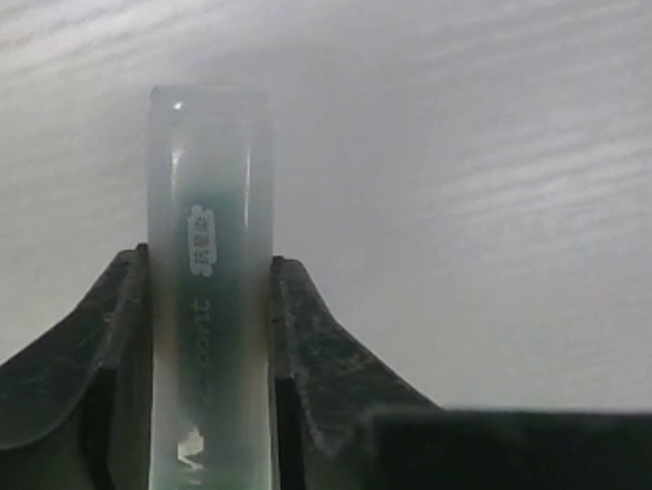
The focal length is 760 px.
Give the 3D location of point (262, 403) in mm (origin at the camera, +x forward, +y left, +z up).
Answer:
(146, 12, -30)

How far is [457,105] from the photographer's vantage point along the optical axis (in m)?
0.157

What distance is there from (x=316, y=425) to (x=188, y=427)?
3.21 inches

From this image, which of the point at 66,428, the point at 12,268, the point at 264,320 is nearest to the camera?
the point at 66,428

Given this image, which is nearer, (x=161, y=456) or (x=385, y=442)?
(x=385, y=442)

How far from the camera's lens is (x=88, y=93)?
5.95 inches

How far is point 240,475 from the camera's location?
0.482 feet

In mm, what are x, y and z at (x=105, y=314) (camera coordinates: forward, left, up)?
(107, 32, -10)

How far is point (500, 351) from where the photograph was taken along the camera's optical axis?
179 millimetres

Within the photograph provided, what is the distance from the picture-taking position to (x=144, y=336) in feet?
0.397

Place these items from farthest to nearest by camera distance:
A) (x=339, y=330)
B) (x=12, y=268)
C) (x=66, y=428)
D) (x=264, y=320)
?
(x=12, y=268), (x=264, y=320), (x=339, y=330), (x=66, y=428)

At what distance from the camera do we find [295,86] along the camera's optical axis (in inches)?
6.05

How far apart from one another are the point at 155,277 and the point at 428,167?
62mm

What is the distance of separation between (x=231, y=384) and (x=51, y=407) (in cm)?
6.9

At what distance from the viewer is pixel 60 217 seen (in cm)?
16.1

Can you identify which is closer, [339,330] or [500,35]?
[339,330]

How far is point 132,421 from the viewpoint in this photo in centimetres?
10.8

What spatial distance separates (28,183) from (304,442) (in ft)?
0.367

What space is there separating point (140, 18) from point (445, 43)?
0.202 ft

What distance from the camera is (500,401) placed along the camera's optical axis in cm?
18.3

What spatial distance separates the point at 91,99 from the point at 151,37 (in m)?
0.018

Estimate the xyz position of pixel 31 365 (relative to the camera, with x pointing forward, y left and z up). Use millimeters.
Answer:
(88, 35, -14)

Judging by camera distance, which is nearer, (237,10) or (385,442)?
(385,442)
